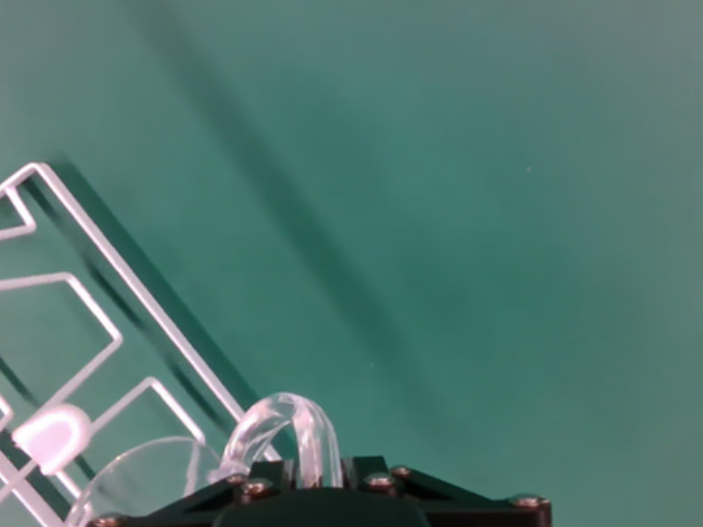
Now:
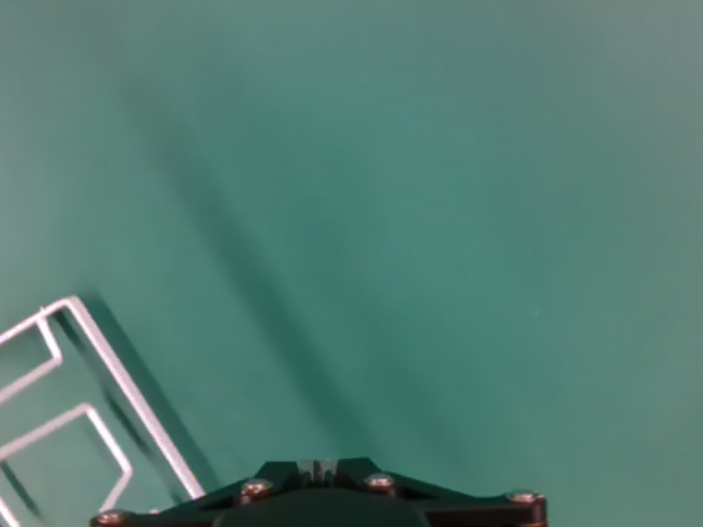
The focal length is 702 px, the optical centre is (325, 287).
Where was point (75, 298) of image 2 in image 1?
[45, 165]
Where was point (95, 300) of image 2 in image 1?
[68, 168]
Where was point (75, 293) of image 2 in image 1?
[44, 161]
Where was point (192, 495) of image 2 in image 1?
[184, 361]
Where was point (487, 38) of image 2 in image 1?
out of view
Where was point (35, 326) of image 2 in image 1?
[4, 196]
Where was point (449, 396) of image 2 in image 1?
[442, 240]
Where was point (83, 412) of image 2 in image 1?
[63, 280]
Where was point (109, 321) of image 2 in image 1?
[82, 185]
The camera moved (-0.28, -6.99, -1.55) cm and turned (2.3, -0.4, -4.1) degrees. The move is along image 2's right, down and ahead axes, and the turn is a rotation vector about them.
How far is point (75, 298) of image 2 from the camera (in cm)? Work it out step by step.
Same point in image 1: (45, 165)
Lens distortion: small
With the camera's turn undone = (45, 165) rotated by (-2.3, 0.4, 4.1) degrees = (61, 175)
Disparity in y = 175 - 298 = -123 px
Pixels from centre = 175 - 287 = -112 px
Depth = (focal length * move down - pixels from centre * move ahead) / disparity = (702 * (-6.99) - (-112) * (-1.55)) / (-123) = (-4906.98 - 173.6) / (-123) = -5080.58 / (-123) = 41.3 cm
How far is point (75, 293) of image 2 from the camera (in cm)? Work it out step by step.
Same point in image 1: (44, 161)
Lens distortion: small
With the camera's turn undone = (44, 161) rotated by (-2.3, 0.4, 4.1) degrees = (60, 171)
Disparity in y = 171 - 293 = -122 px
Pixels from centre = 171 - 287 = -116 px
Depth = (focal length * move down - pixels from centre * move ahead) / disparity = (702 * (-6.99) - (-116) * (-1.55)) / (-122) = (-4906.98 - 179.8) / (-122) = -5086.78 / (-122) = 41.7 cm
